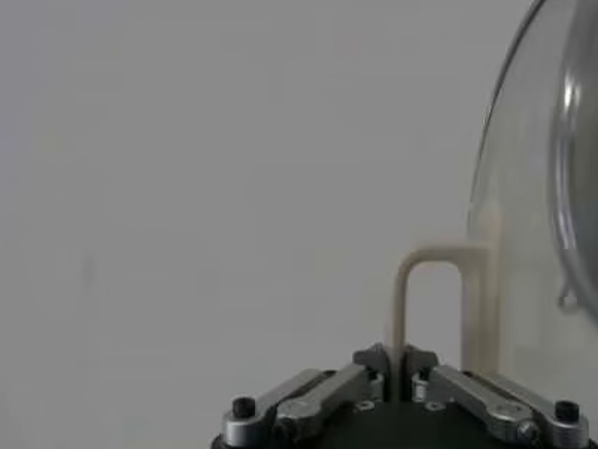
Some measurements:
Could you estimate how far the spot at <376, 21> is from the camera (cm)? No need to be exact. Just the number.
55
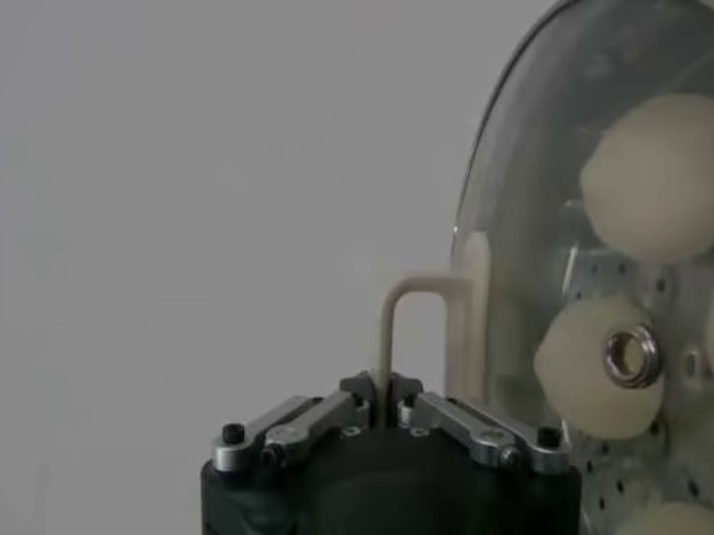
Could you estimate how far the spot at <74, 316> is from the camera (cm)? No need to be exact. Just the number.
54
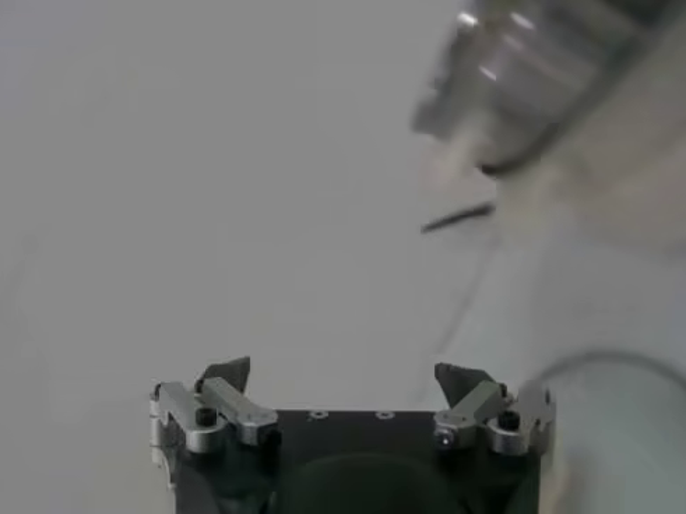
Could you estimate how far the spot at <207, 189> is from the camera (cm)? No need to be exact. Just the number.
66
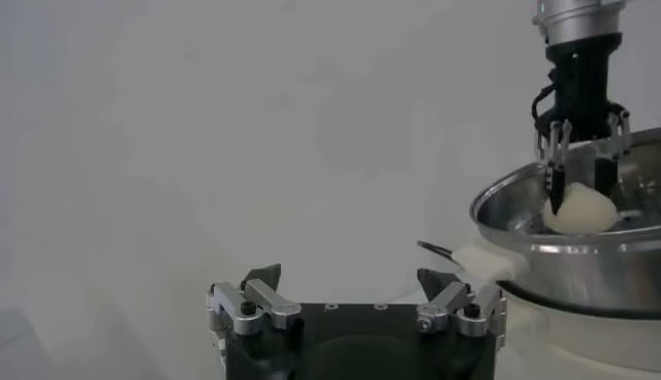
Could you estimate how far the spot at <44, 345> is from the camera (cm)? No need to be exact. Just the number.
65
